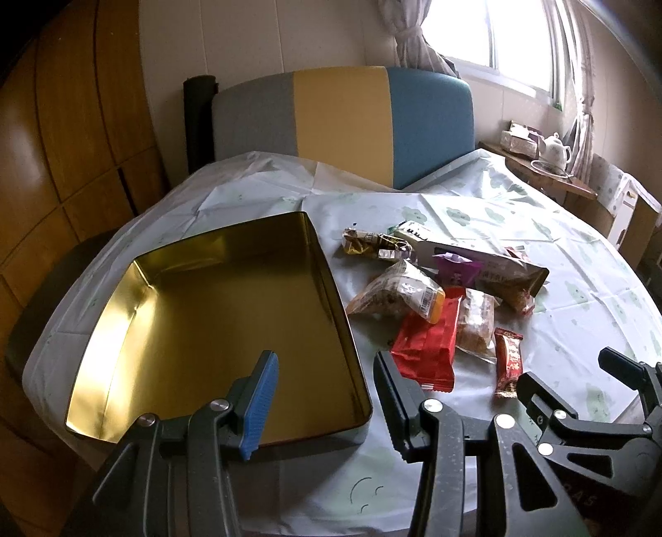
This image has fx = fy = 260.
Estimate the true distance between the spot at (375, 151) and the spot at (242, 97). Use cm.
61 centimetres

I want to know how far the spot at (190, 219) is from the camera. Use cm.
48 centimetres

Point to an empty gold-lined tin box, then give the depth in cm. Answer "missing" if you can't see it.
(199, 322), 27 centimetres

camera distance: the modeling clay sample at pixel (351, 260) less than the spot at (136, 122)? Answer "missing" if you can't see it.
missing

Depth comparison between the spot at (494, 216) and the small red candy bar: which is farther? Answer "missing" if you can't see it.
the spot at (494, 216)

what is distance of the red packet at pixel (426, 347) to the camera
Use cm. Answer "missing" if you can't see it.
20 centimetres

